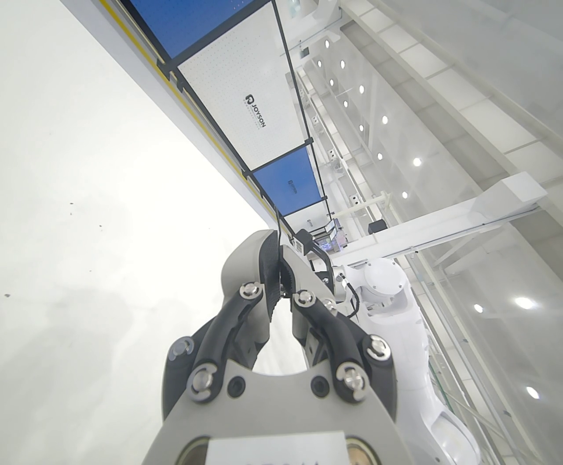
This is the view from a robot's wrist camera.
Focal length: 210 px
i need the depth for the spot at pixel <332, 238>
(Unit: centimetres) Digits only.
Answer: 407.3
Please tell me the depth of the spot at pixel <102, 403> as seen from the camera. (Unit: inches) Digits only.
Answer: 6.0
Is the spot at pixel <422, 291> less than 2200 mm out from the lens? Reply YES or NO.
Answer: NO
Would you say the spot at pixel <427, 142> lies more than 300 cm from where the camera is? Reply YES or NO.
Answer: YES
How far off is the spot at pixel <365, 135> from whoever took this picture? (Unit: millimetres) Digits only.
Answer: 5163
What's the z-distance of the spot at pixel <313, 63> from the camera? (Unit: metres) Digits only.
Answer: 5.610
